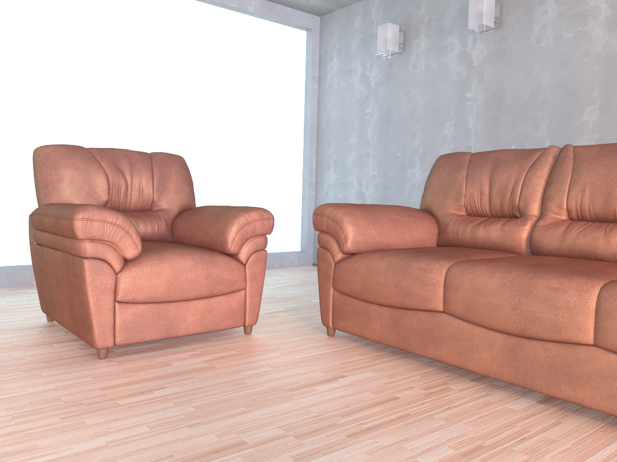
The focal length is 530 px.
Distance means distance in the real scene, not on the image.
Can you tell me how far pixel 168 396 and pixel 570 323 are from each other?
1.32m

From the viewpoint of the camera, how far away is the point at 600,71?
325cm

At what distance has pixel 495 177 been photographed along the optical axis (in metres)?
2.68

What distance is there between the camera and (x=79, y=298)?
2.16m

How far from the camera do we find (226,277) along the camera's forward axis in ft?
8.07

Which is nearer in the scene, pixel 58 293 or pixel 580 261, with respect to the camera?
pixel 580 261

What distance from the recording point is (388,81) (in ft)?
15.0

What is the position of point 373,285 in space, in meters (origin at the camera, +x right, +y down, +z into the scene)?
(0.28, 0.24, 2.32)

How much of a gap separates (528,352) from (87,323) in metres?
1.67

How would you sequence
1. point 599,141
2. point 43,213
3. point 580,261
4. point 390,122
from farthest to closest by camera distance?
point 390,122 → point 599,141 → point 43,213 → point 580,261

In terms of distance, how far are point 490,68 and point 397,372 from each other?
2619 mm

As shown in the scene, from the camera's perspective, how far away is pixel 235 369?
2.08 meters

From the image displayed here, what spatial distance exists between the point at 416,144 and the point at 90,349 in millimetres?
3006

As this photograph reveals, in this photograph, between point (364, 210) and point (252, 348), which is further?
point (364, 210)

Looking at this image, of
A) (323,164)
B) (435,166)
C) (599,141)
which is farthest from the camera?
(323,164)

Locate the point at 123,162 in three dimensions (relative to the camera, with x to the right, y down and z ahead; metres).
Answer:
(-0.99, -0.37, 2.86)

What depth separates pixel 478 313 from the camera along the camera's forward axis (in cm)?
192

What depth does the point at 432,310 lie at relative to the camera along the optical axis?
6.91ft

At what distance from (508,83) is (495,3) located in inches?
23.0

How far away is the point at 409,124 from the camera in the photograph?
14.5ft

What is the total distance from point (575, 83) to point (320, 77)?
2.55 meters

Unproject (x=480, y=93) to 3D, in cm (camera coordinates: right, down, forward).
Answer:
(125, -100, 389)

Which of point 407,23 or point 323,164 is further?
point 323,164
